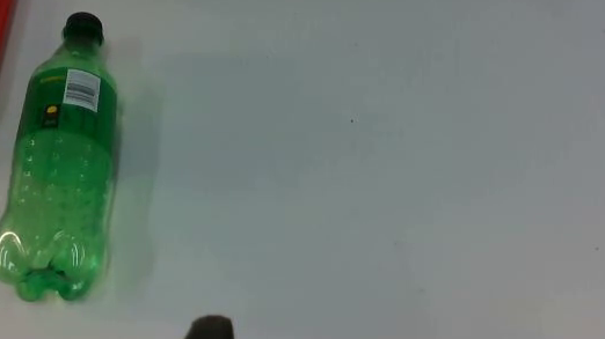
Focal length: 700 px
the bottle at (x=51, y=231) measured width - 6.1 centimetres
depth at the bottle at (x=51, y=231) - 42.2 centimetres
